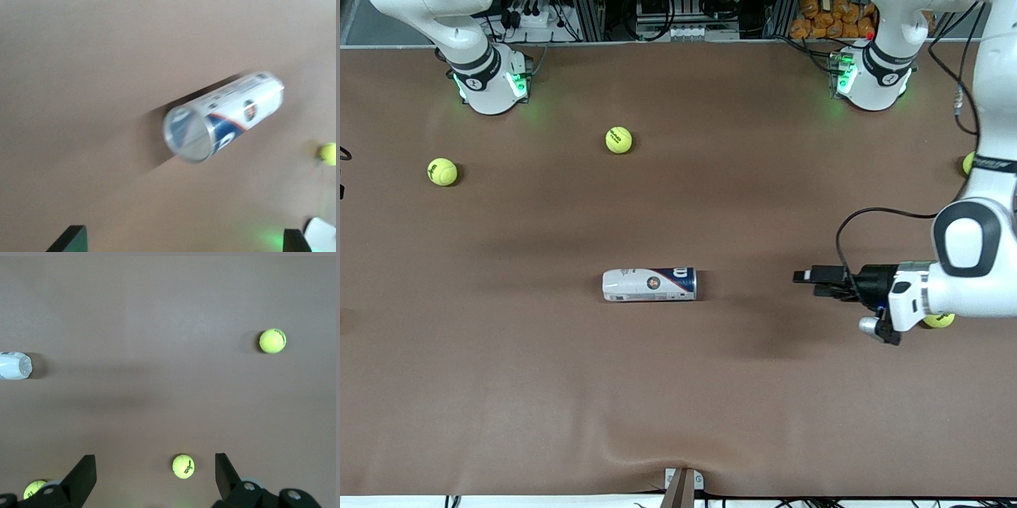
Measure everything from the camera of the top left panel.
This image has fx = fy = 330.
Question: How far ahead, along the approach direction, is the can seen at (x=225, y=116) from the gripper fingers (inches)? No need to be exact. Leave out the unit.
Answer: 10

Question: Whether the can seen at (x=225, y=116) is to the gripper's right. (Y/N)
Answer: Y

